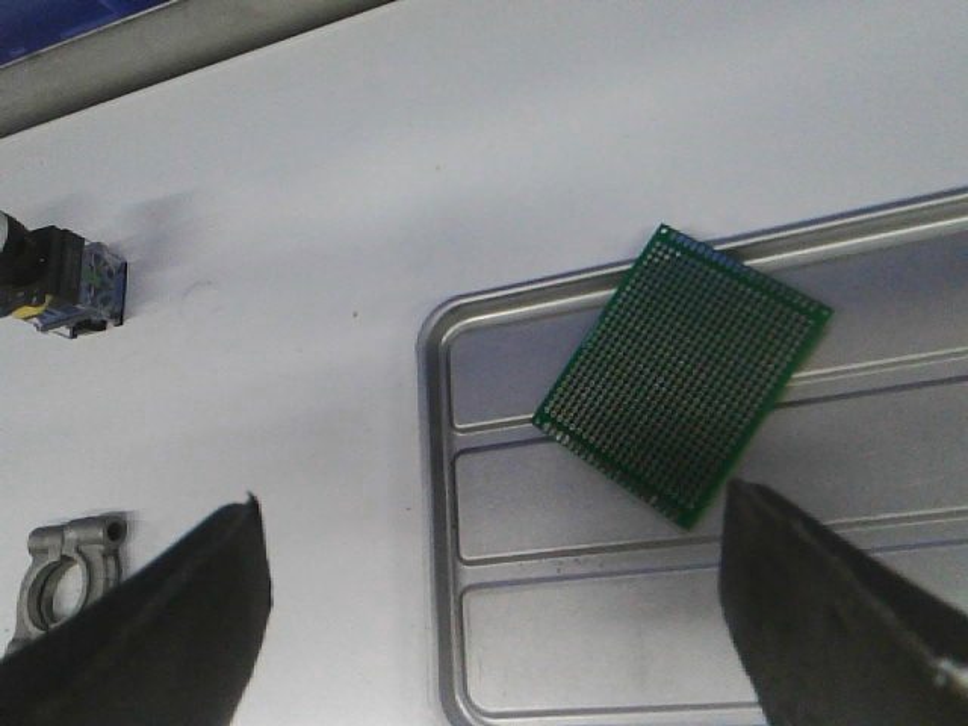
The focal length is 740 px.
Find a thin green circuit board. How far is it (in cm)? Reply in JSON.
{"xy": [690, 354], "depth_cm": 24.2}
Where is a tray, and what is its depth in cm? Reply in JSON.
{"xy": [577, 601], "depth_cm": 23.1}
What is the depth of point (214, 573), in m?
0.095
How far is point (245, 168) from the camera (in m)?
0.343
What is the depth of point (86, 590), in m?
0.281
